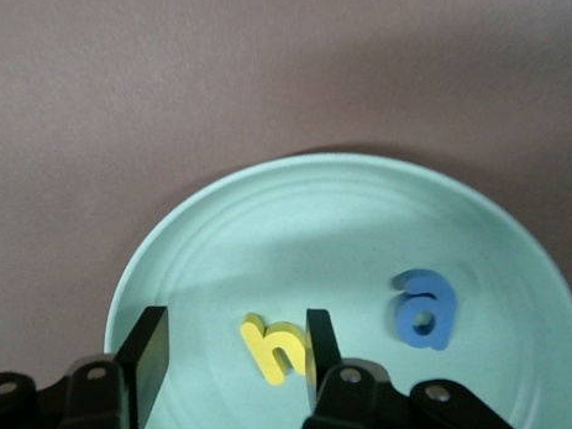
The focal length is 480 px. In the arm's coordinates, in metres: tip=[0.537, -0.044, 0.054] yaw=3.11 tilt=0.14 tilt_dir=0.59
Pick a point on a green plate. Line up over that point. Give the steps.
Green plate: pixel (288, 236)
Spot straight below the gripper: (257, 282)
Gap right in the picture ≈ 0.014 m
Gap up in the picture ≈ 0.022 m
Picture right, in the arm's axes = (cos(yaw), sin(yaw)) = (cos(3.11), sin(3.11)) = (-1.000, 0.032)
Picture up, in the arm's axes = (-sin(yaw), cos(yaw)) = (-0.032, -1.000)
Move = gap right * picture right + gap up * picture up = 0.014 * (-1.000, 0.032) + 0.022 * (-0.032, -1.000) = (-0.015, -0.022) m
New position = tip + move = (0.537, -0.044) + (-0.015, -0.022) = (0.522, -0.066) m
Distance to move = sqrt((-0.015)^2 + (-0.022)^2) = 0.027 m
Lined up to begin with (within 0.02 m)? 0.027 >= 0.02, so no
